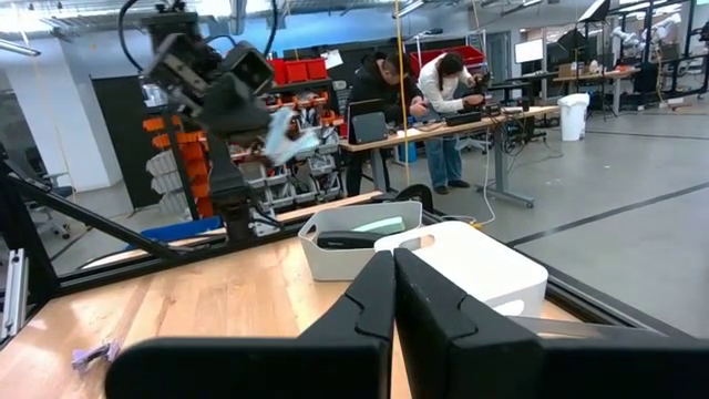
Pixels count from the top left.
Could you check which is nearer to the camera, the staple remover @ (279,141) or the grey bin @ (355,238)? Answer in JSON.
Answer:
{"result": "staple remover"}
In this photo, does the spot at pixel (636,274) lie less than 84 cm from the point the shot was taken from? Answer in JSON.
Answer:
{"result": false}
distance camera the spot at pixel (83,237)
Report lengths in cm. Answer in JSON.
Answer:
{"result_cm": 374}
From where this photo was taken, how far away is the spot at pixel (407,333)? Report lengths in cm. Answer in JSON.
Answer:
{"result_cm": 8}
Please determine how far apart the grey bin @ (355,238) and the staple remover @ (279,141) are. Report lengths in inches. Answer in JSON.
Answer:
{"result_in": 8}
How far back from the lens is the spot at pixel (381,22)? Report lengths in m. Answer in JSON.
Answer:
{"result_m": 4.98}
